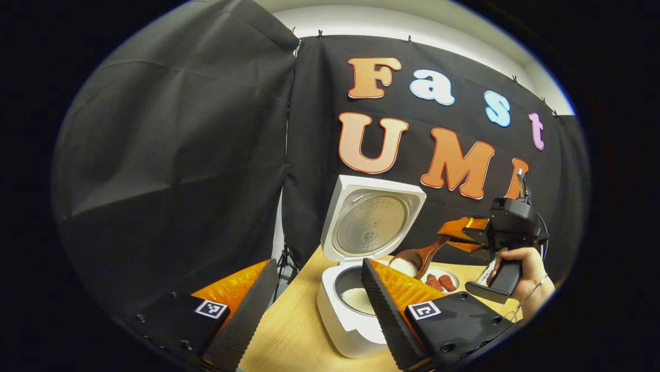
At what distance from the camera does the bowl located at (444, 279) appear? (in m)
0.547 metres
Camera-to-point at (194, 284) range? (in m)
0.415 metres
Estimate depth: the point at (213, 82). (in m)
0.395 metres
The point at (176, 249) — depth? (in m)
0.367 metres
What's the depth of the point at (287, 313) in this frame? (in m)
0.364 metres
Distance from camera: which is greater, the point at (409, 264) or the point at (304, 287)?
the point at (304, 287)
what is distance of the point at (175, 180) to the camera
(in m)
0.357 metres
